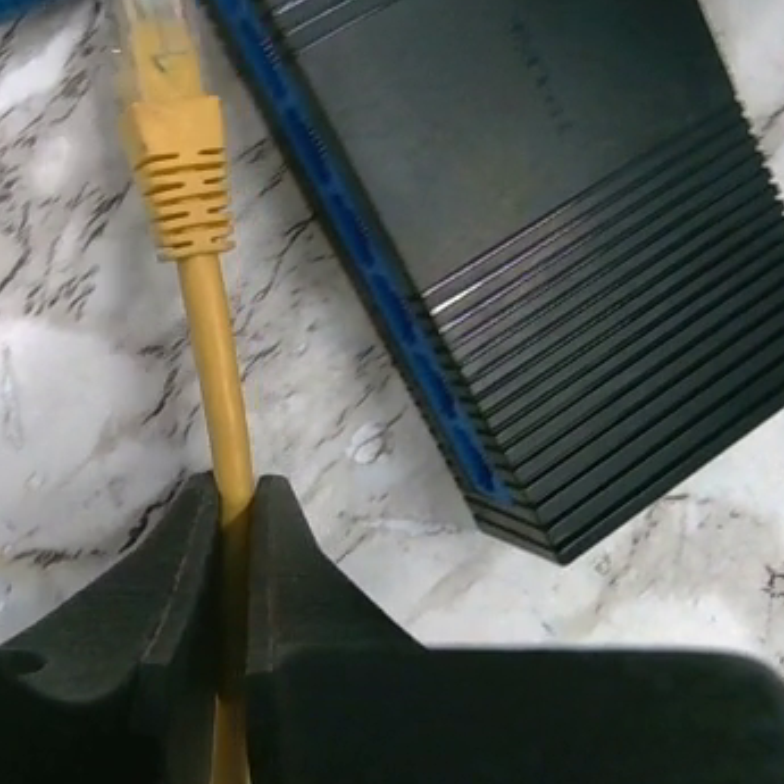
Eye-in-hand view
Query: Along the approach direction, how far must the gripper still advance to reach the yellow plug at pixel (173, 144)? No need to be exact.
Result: 2 centimetres.
